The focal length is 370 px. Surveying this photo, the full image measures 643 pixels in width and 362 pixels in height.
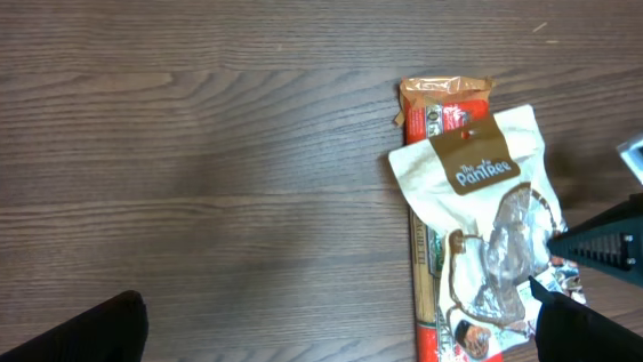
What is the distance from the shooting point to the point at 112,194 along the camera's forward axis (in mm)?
371

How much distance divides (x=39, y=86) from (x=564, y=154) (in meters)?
0.550

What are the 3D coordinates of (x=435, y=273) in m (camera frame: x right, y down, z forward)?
(0.116, 0.094, 0.373)

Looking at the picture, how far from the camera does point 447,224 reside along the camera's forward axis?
0.363 meters

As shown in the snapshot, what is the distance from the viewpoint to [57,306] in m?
0.371

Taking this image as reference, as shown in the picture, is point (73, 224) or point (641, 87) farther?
point (641, 87)

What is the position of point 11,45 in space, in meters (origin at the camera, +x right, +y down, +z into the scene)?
(-0.292, -0.128, 0.360)

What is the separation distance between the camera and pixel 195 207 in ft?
1.237

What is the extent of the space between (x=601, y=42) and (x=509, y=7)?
0.384 feet

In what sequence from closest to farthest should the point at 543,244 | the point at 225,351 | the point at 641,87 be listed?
the point at 543,244 → the point at 225,351 → the point at 641,87

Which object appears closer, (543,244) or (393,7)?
(543,244)

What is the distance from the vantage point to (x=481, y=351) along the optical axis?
0.367 metres

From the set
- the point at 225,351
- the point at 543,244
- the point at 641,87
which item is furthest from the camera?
the point at 641,87

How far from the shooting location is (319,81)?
382 millimetres

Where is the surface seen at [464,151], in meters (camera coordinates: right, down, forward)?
(0.140, -0.029, 0.359)

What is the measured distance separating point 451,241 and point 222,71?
28.5 centimetres

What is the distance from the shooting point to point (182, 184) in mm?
375

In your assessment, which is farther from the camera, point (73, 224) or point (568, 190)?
point (568, 190)

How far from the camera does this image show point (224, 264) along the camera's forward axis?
0.381m

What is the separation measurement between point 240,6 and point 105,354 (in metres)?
0.367

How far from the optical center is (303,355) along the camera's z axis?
39.0 centimetres

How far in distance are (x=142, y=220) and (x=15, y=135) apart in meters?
0.142

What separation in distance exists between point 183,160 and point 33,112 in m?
0.146
